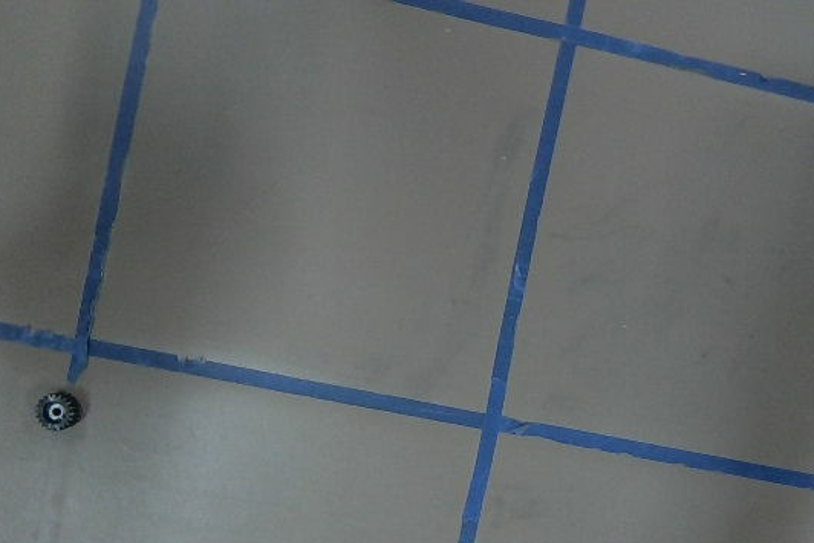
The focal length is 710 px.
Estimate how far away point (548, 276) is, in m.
0.436
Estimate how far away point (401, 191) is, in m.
0.426
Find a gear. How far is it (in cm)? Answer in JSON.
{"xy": [58, 409], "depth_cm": 41.5}
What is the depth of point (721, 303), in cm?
44.6
